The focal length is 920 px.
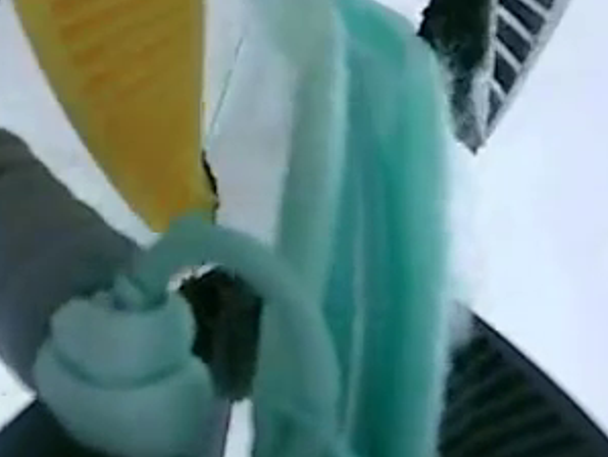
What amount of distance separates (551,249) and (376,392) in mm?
362

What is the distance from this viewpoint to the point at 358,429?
0.105 meters

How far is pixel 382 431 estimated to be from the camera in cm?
10.3

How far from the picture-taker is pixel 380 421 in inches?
4.08

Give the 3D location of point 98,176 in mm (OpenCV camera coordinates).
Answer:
(-64, -17, 291)

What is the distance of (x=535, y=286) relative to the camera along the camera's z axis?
0.448 m

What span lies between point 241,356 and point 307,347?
1.6cm

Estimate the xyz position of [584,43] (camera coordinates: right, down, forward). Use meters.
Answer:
(0.134, -0.088, 0.428)

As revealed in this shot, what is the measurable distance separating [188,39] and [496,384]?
5.8 centimetres

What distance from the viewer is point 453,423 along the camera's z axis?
3.96 inches

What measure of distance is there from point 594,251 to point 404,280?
392 millimetres

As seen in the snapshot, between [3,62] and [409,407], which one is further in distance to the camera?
[3,62]

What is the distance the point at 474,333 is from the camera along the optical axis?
11.3cm

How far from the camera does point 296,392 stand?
0.101m

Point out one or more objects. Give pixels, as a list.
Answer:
- grey tube-shaped sleeve (7, 239)
- teal cord (162, 351)

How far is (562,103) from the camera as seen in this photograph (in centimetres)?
42.8
